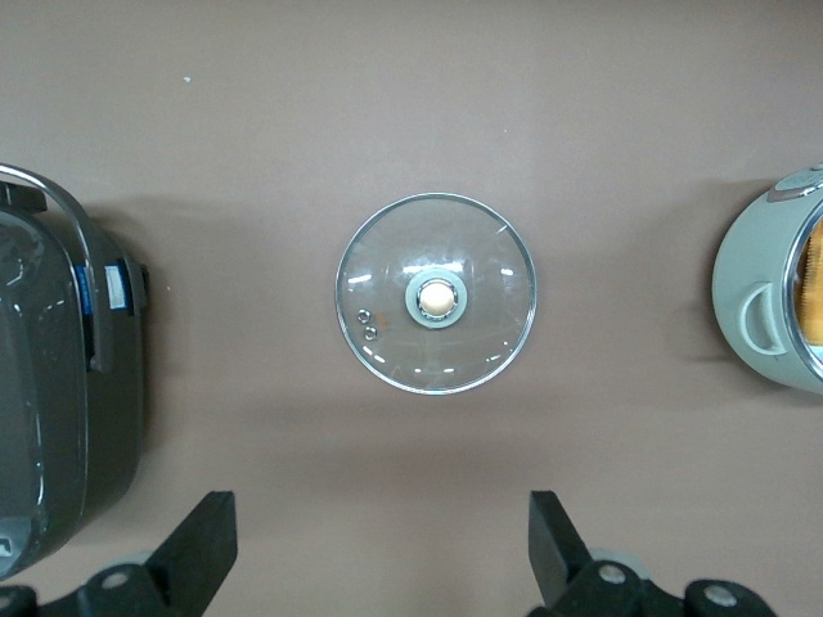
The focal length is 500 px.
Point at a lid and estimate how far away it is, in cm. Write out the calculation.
Position in the image: (439, 286)
Edges: (435, 194), (435, 393)
Span in pixels = 393 - 194 = 199 px
Actual span ≈ 23.8 cm
Depth = focal length · actual span / span in pixels = 500 · 23.8 / 199 = 59.8 cm
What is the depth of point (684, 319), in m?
0.601
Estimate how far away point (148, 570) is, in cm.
11.3
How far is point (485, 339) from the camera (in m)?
0.602
